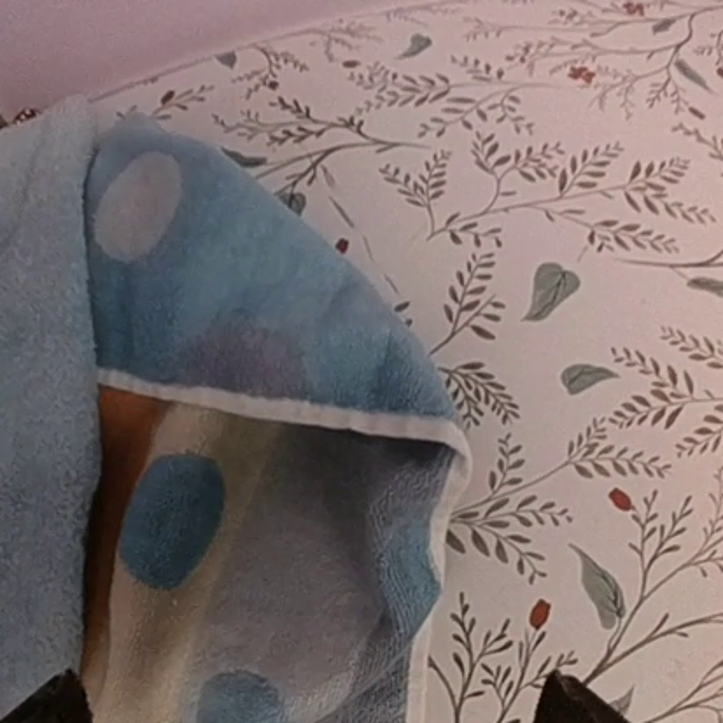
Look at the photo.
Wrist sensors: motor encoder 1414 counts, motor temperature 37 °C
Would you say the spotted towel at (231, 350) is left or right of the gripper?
left
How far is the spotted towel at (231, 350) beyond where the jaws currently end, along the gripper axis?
approx. 11.4cm
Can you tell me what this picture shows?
A spotted, multicoloured towel with a pale edge lies folded beside a plain light blue cloth on a surface printed with leafy branches.
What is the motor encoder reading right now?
1414 counts
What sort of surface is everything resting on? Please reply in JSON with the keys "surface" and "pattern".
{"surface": "pale printed surface", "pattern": "leafy branches"}
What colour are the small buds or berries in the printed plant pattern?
Red
